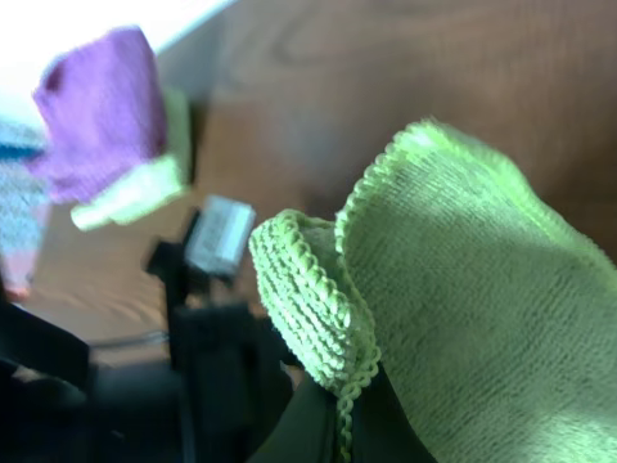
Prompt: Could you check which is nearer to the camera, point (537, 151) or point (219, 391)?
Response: point (219, 391)

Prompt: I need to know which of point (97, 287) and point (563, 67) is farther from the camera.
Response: point (97, 287)

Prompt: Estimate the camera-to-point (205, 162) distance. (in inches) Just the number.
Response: 16.2

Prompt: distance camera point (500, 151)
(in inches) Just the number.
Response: 7.9

